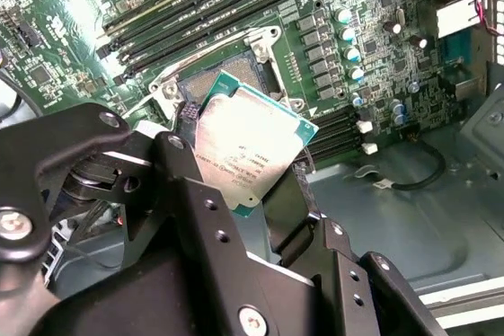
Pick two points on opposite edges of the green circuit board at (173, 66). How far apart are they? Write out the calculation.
Actual size ≈ 32.0 cm
Endpoints: (5, 66), (447, 66)
Size in the image = 447 − 5 = 442 px
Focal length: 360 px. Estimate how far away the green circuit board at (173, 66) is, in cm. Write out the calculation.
Depth = focal length × actual size / size in the image = 360 × 32.0 / 442 = 26.1 cm
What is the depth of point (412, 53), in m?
0.25
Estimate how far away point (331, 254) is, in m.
0.11
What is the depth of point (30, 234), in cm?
6.2
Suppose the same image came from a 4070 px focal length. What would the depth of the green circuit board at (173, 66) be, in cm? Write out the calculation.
Depth = focal length × actual size / size in the image = 4070 × 32.0 / 442 = 294.7 cm
